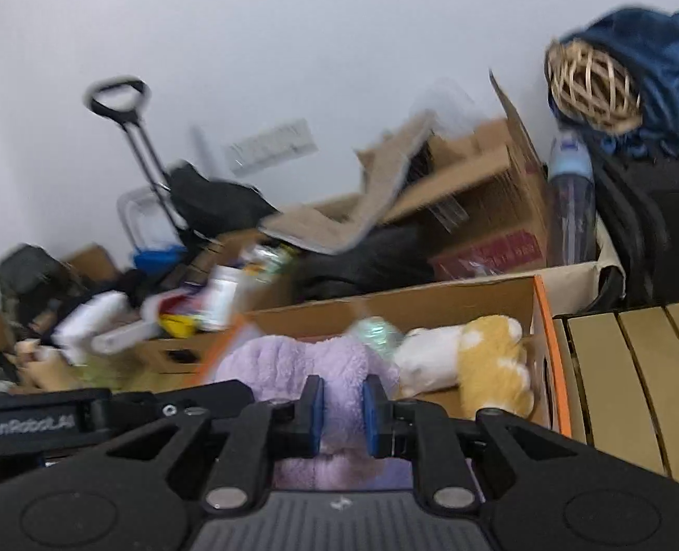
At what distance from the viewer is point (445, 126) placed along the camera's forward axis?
751 mm

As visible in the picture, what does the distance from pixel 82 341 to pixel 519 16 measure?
3.360 feet

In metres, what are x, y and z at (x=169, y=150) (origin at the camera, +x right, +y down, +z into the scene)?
(-0.508, -0.380, 1.040)

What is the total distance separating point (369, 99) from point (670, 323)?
763 millimetres

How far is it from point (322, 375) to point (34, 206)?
71.52 inches

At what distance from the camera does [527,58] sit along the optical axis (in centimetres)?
67.4

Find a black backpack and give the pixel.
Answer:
[675,225]

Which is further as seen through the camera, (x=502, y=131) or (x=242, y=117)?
(x=242, y=117)

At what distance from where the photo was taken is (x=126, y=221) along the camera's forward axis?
47.82 inches

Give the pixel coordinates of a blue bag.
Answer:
(664, 74)

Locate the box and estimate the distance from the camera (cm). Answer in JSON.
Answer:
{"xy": [545, 334], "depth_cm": 26.2}

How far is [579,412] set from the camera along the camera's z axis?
25.4 centimetres

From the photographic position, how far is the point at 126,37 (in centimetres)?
86.5

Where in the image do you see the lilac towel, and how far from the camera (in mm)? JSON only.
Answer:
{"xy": [290, 366], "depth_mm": 157}

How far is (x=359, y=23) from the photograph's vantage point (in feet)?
2.428

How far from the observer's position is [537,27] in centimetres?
62.8

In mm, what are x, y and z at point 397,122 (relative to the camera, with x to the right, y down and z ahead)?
(133, -357, 843)

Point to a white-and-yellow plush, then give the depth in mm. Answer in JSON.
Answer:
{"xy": [477, 360], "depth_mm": 284}

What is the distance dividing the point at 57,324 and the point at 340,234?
0.864 metres

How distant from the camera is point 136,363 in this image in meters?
0.573

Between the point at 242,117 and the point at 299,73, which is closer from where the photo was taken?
the point at 299,73

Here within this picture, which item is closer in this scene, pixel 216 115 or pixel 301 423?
pixel 301 423

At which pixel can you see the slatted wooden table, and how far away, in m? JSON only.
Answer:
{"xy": [665, 386], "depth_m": 0.228}
